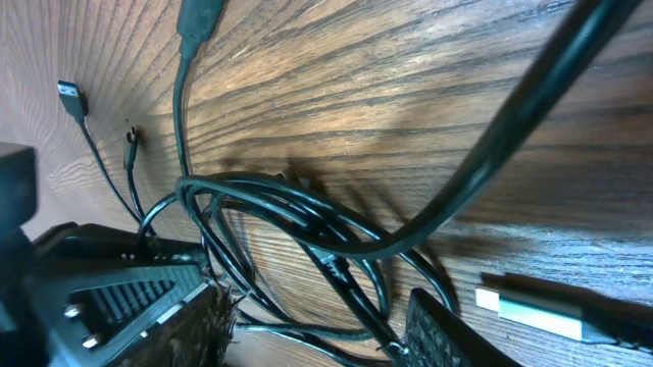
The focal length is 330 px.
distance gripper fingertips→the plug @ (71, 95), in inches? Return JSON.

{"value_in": 10.8}

